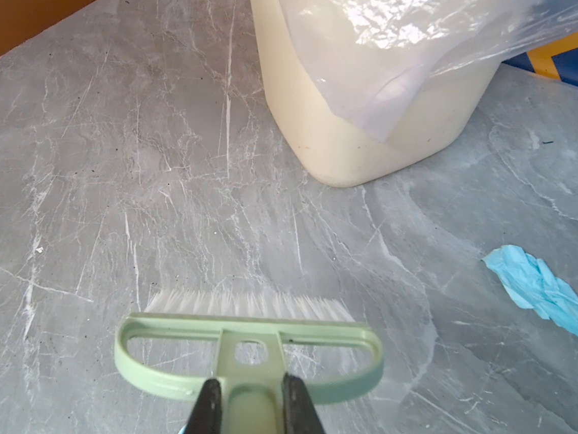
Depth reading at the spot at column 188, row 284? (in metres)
Approx. 0.30 m.
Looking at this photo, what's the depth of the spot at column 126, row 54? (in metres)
Approx. 0.50 m.
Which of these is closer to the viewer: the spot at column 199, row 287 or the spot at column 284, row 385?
The spot at column 284, row 385.
